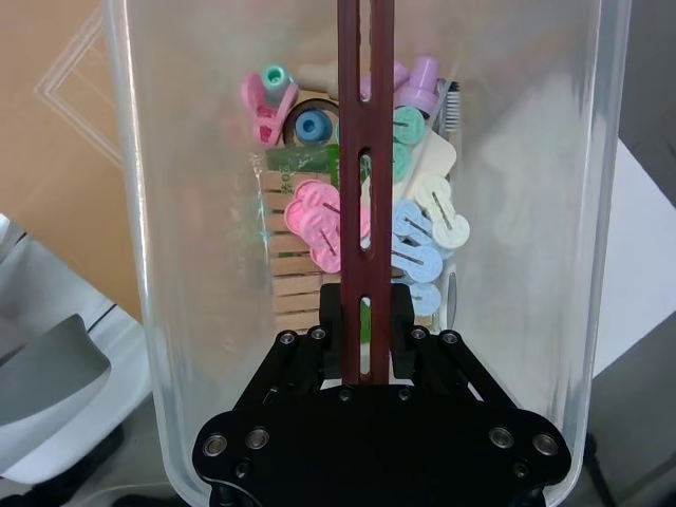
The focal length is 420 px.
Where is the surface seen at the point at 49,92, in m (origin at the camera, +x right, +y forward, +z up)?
(-0.304, 0.434, 0.171)

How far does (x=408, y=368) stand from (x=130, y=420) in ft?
3.936

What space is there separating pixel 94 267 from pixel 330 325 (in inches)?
17.02

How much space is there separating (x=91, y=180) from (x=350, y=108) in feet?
1.395

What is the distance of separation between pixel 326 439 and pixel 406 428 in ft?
0.070

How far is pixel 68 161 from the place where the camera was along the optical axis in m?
0.453

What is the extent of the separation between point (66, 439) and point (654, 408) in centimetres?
143.4

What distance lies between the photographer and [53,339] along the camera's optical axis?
475 mm

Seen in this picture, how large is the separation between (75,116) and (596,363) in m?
0.664

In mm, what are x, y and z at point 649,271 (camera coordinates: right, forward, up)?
(363, 476, -21)

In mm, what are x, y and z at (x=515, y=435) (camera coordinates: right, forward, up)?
(47, 107, -47)

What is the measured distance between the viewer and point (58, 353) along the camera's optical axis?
0.473 m

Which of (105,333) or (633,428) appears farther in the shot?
(633,428)

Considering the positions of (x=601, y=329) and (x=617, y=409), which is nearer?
(x=601, y=329)

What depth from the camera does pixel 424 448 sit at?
0.105 meters

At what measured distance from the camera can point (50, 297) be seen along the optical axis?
61.7 cm

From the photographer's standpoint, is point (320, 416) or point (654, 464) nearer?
point (320, 416)

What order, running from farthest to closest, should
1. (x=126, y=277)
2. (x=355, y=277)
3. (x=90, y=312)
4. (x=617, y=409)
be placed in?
1. (x=617, y=409)
2. (x=90, y=312)
3. (x=126, y=277)
4. (x=355, y=277)

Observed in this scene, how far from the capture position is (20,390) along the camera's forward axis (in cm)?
43.6

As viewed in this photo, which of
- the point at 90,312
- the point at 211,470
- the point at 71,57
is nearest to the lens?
the point at 211,470

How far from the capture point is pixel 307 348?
148 millimetres

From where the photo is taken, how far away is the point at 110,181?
1.514 feet

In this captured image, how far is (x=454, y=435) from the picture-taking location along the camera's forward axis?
0.353 ft
